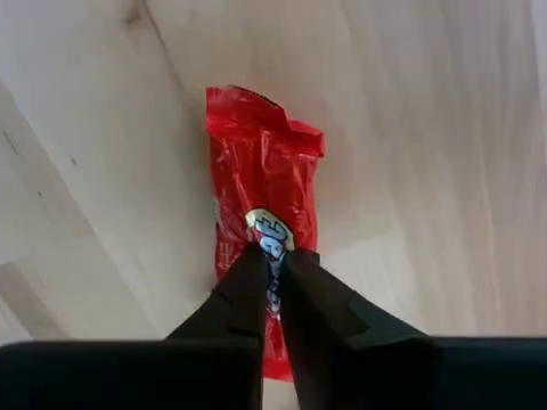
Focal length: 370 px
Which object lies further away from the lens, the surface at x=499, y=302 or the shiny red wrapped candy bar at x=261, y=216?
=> the surface at x=499, y=302
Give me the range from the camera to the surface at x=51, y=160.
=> approximately 10.3 centimeters
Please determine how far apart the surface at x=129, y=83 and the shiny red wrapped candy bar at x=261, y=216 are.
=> approximately 5.0 centimeters
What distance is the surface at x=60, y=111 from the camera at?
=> approximately 9.8 centimeters
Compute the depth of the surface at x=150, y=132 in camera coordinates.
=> approximately 10.2 centimeters
